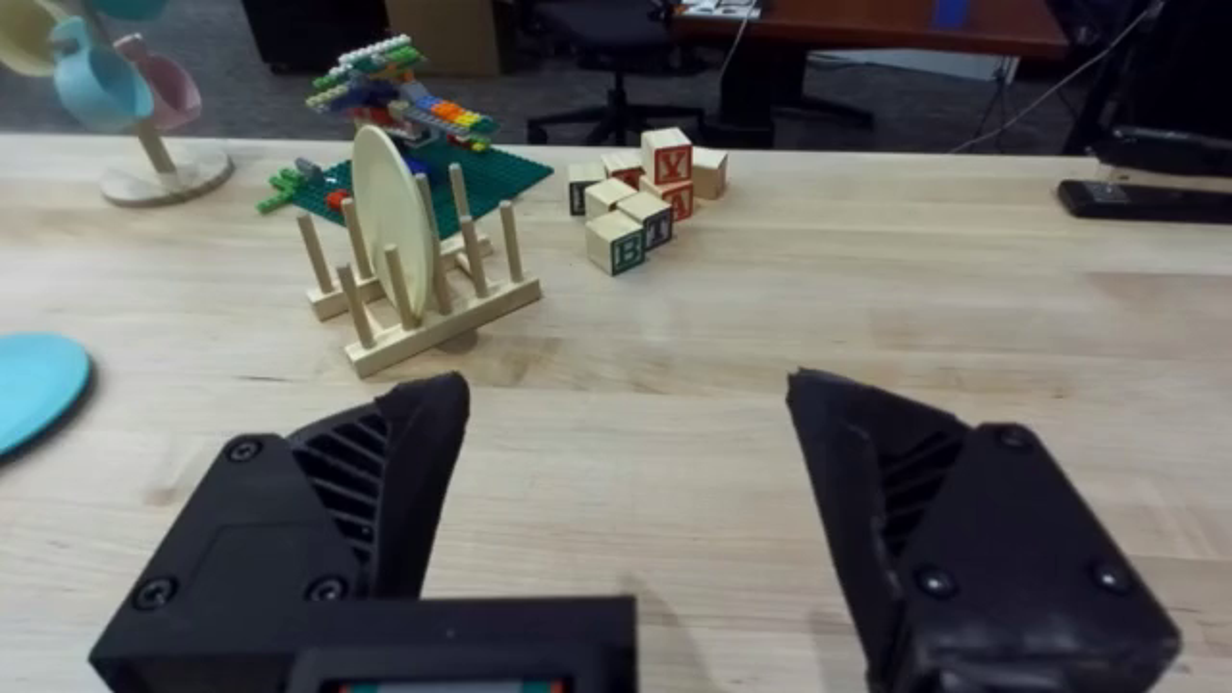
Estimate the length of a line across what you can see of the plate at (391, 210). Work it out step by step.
True size ≈ 11.0 cm
Edges: (367, 125), (421, 314)
Size in the image = √((421 − 367)² + (314 − 125)²) = 197 px
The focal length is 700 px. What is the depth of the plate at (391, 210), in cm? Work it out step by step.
Depth = focal length × true size / size in the image = 700 × 11.0 / 197 = 39.1 cm
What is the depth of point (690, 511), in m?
0.341
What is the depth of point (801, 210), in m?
0.558
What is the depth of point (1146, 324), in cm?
44.8
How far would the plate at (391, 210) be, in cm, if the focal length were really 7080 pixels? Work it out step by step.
Depth = focal length × true size / size in the image = 7080 × 11.0 / 197 = 395.3 cm
